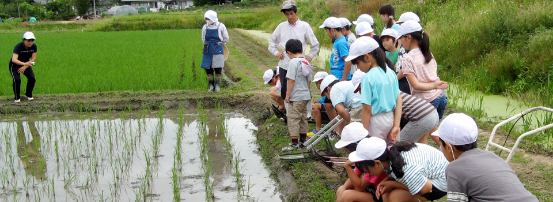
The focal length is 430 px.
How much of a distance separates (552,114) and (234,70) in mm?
6617

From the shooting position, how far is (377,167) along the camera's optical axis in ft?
8.11

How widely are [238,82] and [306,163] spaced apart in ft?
15.0

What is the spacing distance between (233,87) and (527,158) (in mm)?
5187

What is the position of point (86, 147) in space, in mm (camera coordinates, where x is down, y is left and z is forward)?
(551, 2257, 5094)

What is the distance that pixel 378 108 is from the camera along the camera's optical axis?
3.02 metres

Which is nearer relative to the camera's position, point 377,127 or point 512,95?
point 377,127

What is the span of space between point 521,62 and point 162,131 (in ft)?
17.9

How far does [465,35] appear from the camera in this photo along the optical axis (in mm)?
8180

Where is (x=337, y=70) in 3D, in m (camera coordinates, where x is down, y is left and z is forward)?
(-0.33, -0.67, 4.71)

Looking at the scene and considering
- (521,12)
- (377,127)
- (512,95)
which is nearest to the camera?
(377,127)

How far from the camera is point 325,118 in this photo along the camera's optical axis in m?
4.58

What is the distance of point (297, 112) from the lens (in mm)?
4328

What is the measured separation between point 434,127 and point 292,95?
5.01 feet

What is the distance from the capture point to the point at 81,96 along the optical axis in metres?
7.13

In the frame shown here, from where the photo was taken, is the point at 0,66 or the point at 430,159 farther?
the point at 0,66

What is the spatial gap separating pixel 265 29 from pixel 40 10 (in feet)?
116

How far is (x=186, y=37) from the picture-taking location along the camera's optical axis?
1928cm

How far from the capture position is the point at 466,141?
2035 mm

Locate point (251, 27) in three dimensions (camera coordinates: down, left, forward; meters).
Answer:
(-4.88, 1.66, 28.45)

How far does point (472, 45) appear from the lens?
7.97 meters

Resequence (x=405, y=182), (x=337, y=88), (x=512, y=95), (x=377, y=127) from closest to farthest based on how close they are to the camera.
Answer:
(x=405, y=182) < (x=377, y=127) < (x=337, y=88) < (x=512, y=95)
